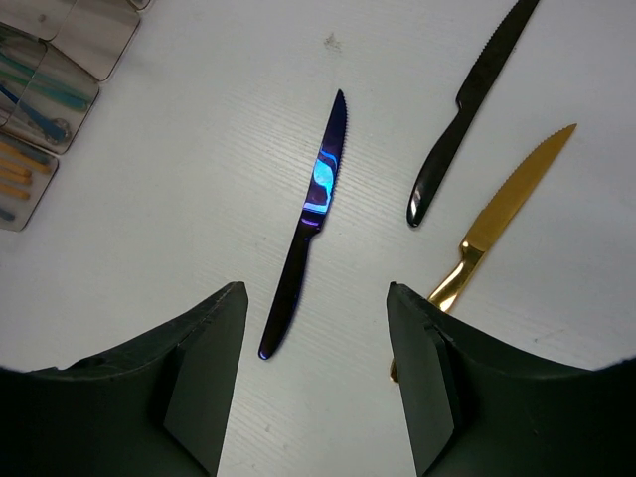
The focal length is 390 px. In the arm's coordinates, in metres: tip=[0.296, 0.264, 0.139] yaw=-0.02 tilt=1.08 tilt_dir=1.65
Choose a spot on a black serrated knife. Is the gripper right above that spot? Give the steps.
Black serrated knife: at (319, 198)
Going straight down, the gripper lands at: (353, 305)
Gap right in the image ≈ -0.023 m
Gap up in the image ≈ 0.080 m
Image right, in the arm's axes = (cos(yaw), sin(yaw)) = (cos(-0.02), sin(-0.02)) = (1.000, -0.020)
Image up, in the arm's axes = (-sin(yaw), cos(yaw)) = (0.020, 1.000)
Move = gap right × image right + gap up × image up = -0.023 × (1.000, -0.020) + 0.080 × (0.020, 1.000) = (-0.021, 0.080) m
Goal = tip + move = (0.296, 0.264) + (-0.021, 0.080) = (0.275, 0.344) m
Distance to move = √((-0.021)² + 0.080²) = 0.083 m
Lined up (within 0.02 m)? 0.083 ≥ 0.02, so no
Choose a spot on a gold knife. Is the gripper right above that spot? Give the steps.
Gold knife: at (487, 229)
Going straight down, the gripper lands at: (353, 305)
Gap right in the image ≈ 0.094 m
Gap up in the image ≈ 0.050 m
Image right, in the arm's axes = (cos(yaw), sin(yaw)) = (cos(-0.02), sin(-0.02)) = (1.000, -0.020)
Image up, in the arm's axes = (-sin(yaw), cos(yaw)) = (0.020, 1.000)
Move = gap right × image right + gap up × image up = 0.094 × (1.000, -0.020) + 0.050 × (0.020, 1.000) = (0.095, 0.048) m
Goal = tip + move = (0.296, 0.264) + (0.095, 0.048) = (0.391, 0.312) m
Distance to move = √(0.095² + 0.048²) = 0.106 m
Lined up (within 0.02 m)? 0.106 ≥ 0.02, so no
